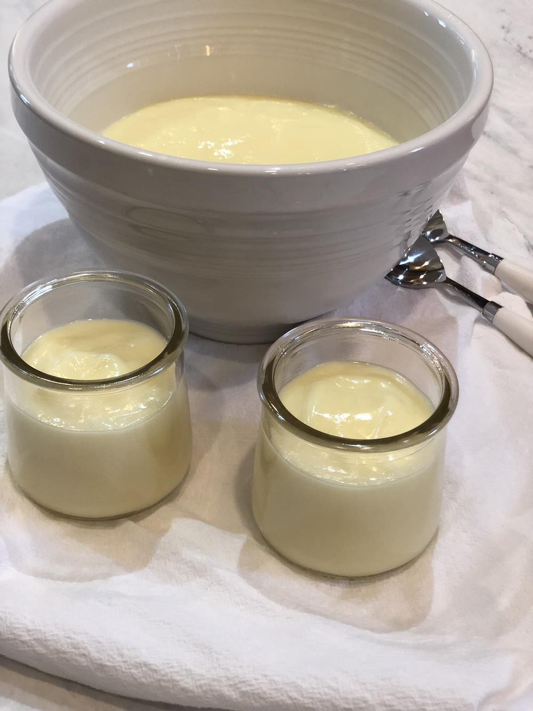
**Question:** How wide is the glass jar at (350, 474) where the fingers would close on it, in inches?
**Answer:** Probably around 2.7 inches.

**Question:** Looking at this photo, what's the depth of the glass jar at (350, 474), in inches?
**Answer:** The glass jar at (350, 474) sits about 15.7 inches away.

